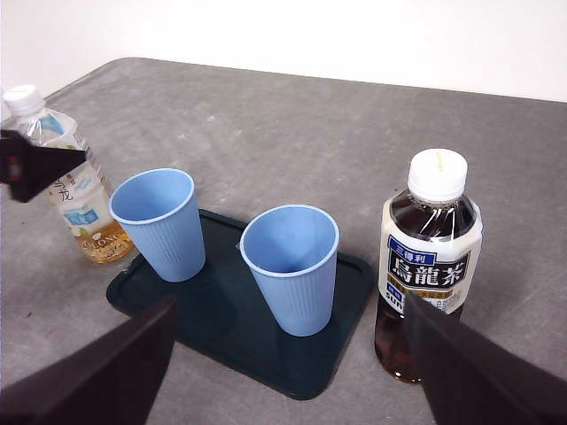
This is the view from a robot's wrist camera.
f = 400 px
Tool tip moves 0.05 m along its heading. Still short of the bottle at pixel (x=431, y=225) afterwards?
yes

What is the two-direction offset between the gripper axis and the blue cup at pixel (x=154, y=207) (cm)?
left by 14.8 cm / down by 8.2 cm

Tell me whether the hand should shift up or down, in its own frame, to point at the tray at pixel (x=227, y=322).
down

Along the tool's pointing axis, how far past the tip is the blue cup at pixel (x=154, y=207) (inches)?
roughly 12.0 in

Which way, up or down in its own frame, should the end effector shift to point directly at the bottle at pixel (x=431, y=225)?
down

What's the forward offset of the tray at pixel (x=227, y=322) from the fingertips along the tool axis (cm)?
roughly 22.7 cm

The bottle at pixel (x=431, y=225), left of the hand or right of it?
right

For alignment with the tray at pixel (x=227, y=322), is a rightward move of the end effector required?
no

